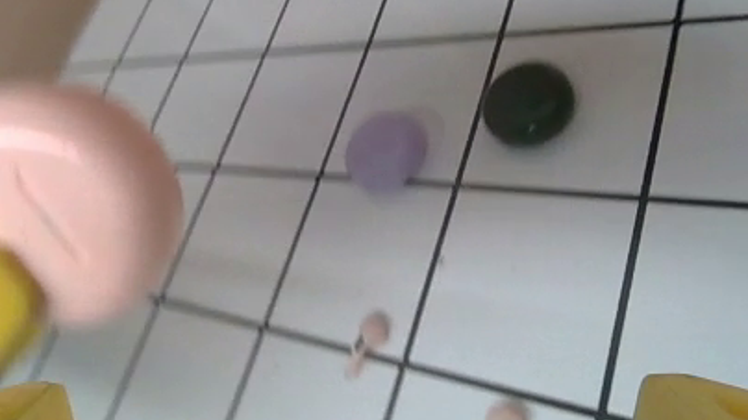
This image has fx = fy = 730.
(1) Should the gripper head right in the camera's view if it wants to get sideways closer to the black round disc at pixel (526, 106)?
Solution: Yes
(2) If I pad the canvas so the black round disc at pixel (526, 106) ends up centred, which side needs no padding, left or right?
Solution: Left
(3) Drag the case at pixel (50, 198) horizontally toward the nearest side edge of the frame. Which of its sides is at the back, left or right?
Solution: Right
